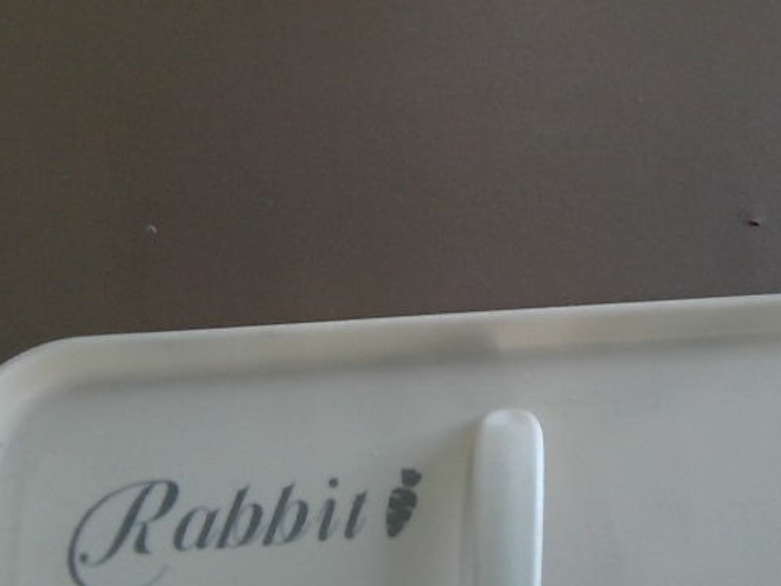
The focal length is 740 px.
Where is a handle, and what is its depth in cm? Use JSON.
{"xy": [508, 479], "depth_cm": 19.0}
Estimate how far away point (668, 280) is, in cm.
20.9
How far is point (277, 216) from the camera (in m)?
0.21
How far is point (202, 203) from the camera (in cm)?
21.2
